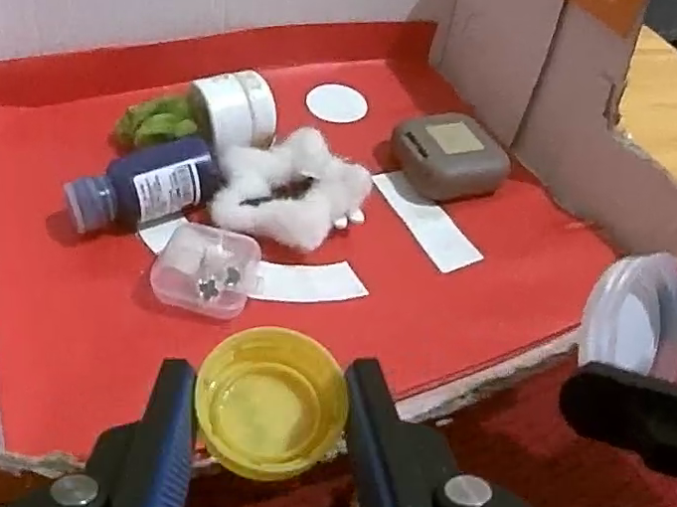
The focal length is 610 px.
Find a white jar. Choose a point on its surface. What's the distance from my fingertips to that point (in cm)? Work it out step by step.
Where the fingertips would meet: pixel (269, 381), depth ≈ 13.1 cm
White jar: pixel (235, 107), depth ≈ 25.5 cm
Ahead = object depth - fingertip depth = 25.5 - 13.1 = 12.4 cm
Right of the fingertips ≈ -1.5 cm
Down from the fingertips ≈ -8.3 cm
Total distance = √(ahead² + right² + down²) = √(12.4² + (-1.5)² + (-8.3)²) = 15.0 cm
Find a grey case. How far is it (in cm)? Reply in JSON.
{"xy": [448, 157], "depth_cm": 26.4}
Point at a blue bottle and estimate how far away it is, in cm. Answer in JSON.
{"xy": [150, 190], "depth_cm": 22.7}
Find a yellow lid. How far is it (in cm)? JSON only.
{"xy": [271, 416], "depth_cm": 11.3}
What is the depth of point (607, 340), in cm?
12.0
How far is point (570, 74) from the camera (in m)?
0.267
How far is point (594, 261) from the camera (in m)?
0.238
